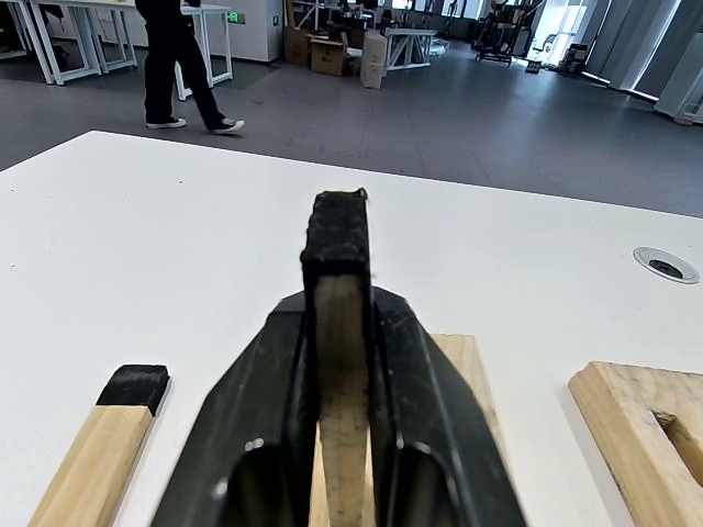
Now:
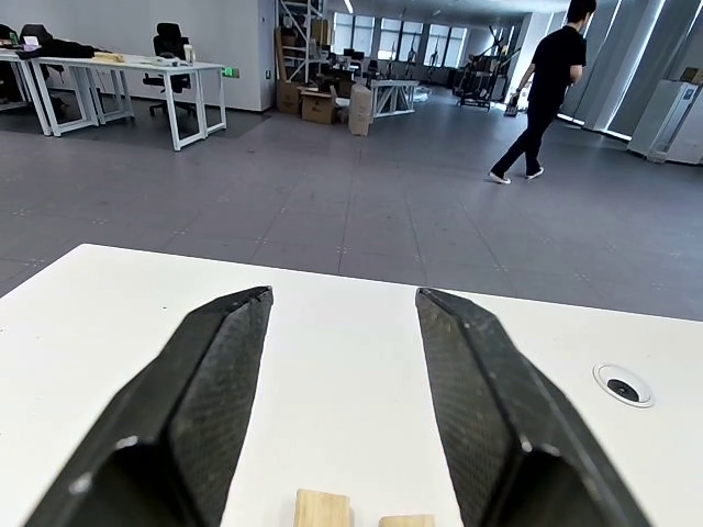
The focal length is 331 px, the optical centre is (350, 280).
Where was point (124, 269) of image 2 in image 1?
[134, 151]
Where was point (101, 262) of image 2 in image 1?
[110, 145]
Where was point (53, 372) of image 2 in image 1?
[64, 224]
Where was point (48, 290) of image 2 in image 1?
[57, 163]
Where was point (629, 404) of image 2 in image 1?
[673, 280]
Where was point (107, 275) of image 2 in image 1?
[116, 155]
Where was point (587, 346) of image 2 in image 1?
[626, 234]
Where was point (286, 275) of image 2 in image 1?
[303, 165]
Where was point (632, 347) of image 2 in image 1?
[673, 238]
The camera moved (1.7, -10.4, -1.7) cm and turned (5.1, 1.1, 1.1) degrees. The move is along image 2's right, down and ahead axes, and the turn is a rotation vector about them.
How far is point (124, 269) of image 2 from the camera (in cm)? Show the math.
Match in image 1: (134, 151)
Lens distortion: small
Corrected for the turn = (134, 151) rotated by (-5.1, -1.1, -1.1) degrees = (129, 187)
Shift in y = 187 − 269 = -82 px
Pixels from centre = 187 − 280 = -93 px
Depth = (focal length × move down − pixels from centre × move ahead) ÷ shift = (331 × (-10.4) − (-93) × (-1.7)) ÷ (-82) = (-3442.4 − 158.1) ÷ (-82) = -3600.5 ÷ (-82) = 43.9 cm
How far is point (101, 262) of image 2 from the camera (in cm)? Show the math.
Match in image 1: (110, 145)
Lens distortion: small
Corrected for the turn = (110, 145) rotated by (-5.1, -1.1, -1.1) degrees = (106, 181)
Shift in y = 181 − 262 = -81 px
Pixels from centre = 181 − 280 = -99 px
Depth = (focal length × move down − pixels from centre × move ahead) ÷ shift = (331 × (-10.4) − (-99) × (-1.7)) ÷ (-81) = (-3442.4 − 168.3) ÷ (-81) = -3610.7 ÷ (-81) = 44.6 cm
